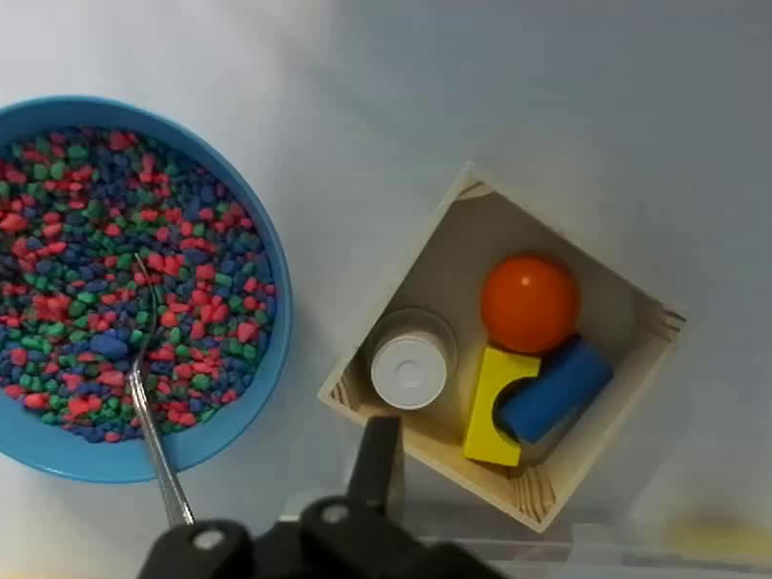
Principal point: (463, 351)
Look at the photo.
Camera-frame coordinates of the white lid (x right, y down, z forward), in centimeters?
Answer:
[-2.8, 0.5, 36.1]
